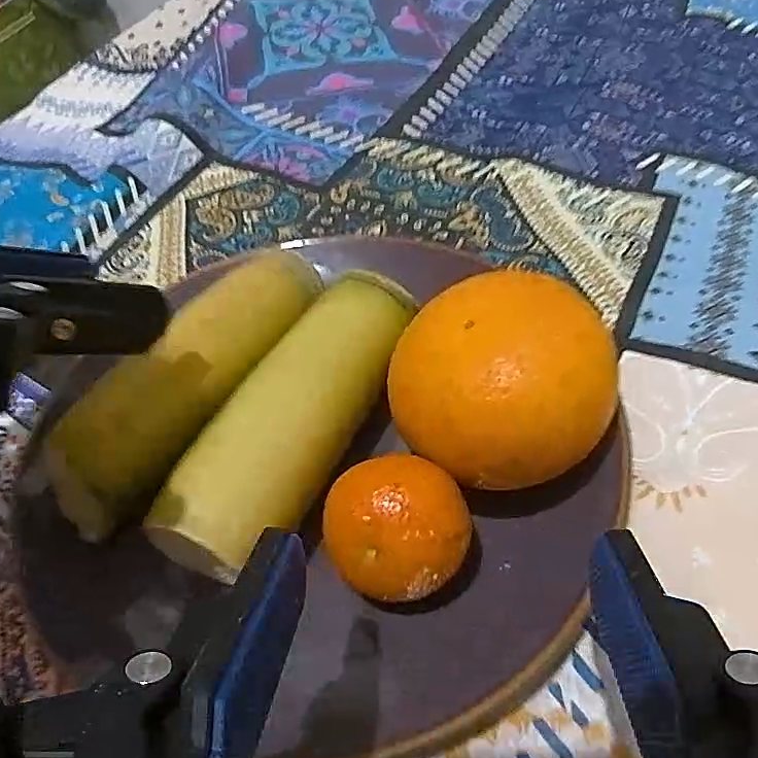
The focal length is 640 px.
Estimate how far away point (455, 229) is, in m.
0.279
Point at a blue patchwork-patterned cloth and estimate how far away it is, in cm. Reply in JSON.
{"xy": [727, 152], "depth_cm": 29.1}
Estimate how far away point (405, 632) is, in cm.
15.7
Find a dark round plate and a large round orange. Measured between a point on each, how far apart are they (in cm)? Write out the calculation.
Dark round plate: at (378, 682), depth ≈ 14.5 cm
Large round orange: at (504, 371), depth ≈ 15.5 cm
Offset in the image plane ≈ 8.2 cm
Depth offset = 15.5 − 14.5 = 1.0 cm
Total distance = √(offset in the image plane² + depth offset²) = √(8.2² + 1.0²) = 8.3 cm
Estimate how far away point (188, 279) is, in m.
0.239
